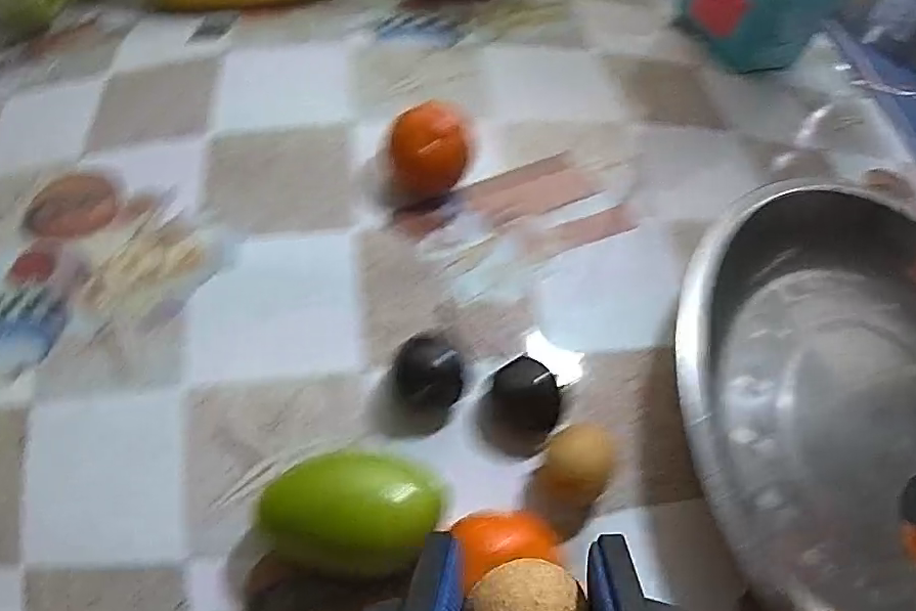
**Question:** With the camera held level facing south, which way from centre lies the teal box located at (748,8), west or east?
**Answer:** West

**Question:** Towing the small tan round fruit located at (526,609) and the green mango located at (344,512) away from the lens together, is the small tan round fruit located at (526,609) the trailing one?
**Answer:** Yes

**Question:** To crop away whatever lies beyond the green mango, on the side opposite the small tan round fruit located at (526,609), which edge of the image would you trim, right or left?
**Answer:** Left

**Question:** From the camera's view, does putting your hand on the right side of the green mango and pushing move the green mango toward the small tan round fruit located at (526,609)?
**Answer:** No

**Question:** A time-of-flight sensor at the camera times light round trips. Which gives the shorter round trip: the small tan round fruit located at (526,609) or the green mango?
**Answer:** The small tan round fruit

